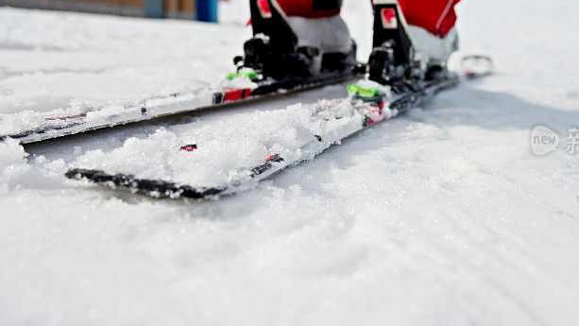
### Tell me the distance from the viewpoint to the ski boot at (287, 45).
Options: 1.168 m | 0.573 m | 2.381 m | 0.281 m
1.168 m

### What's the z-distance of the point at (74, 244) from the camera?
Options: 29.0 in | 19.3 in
19.3 in

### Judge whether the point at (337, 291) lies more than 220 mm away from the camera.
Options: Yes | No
Yes

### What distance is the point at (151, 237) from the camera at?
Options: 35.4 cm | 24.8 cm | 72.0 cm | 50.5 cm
50.5 cm

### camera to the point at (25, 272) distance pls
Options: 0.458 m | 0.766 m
0.458 m

